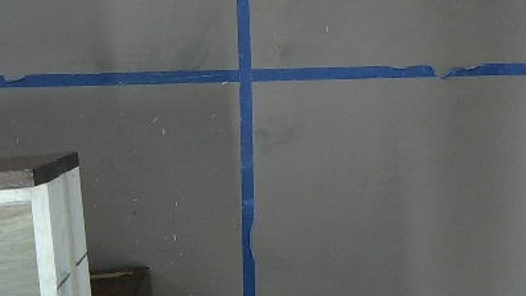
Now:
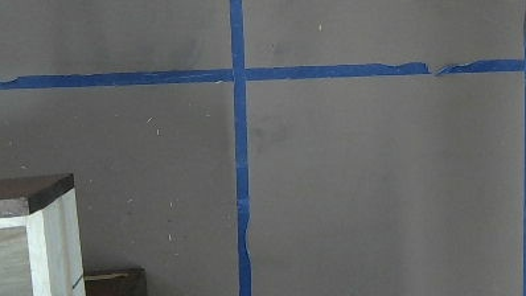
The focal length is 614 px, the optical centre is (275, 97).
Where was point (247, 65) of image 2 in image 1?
[254, 66]
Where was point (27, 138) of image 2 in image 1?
[33, 136]
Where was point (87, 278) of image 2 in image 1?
[92, 276]
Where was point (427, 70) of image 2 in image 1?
[433, 73]
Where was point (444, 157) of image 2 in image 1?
[449, 160]
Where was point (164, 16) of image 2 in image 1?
[171, 16]
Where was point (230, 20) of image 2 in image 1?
[237, 21]
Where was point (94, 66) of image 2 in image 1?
[101, 66]
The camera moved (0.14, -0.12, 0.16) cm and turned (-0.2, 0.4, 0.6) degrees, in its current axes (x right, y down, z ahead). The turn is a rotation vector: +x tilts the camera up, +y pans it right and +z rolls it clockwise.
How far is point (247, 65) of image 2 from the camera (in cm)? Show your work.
Same point in image 1: (254, 66)
Lens distortion: small
Corrected for the turn = (254, 66) rotated by (0.2, -0.4, -0.6) degrees = (249, 64)
Disparity in x = 249 − 247 = 2 px, too small to triangulate
Depth by eye ≈ 49.0 cm
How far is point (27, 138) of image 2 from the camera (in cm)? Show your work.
Same point in image 1: (33, 136)
Lens distortion: small
Corrected for the turn = (33, 136) rotated by (0.2, -0.4, -0.6) degrees = (29, 137)
Disparity in x = 29 − 27 = 2 px, too small to triangulate
Depth by eye ≈ 48.5 cm
